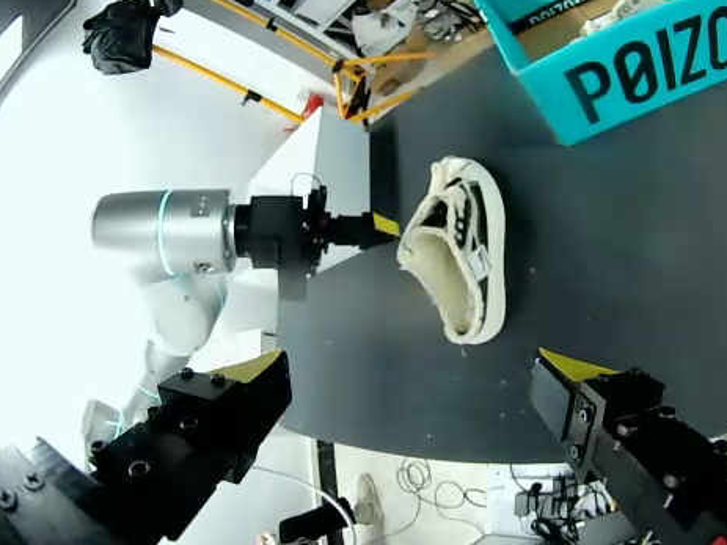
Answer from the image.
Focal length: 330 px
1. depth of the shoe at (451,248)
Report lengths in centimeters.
38.2
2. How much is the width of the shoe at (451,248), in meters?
0.135
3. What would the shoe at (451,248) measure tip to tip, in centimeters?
24.6
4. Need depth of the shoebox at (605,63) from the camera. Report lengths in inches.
10.5
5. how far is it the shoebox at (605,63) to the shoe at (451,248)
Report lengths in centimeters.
27.4
